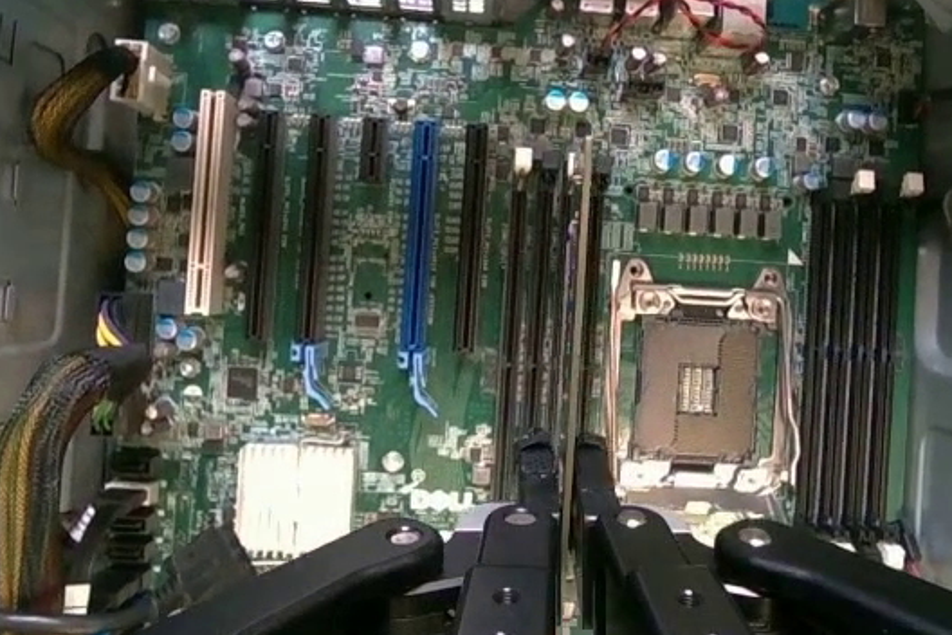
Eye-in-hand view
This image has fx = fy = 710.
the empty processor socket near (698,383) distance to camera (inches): 11
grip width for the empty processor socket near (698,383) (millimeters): 49
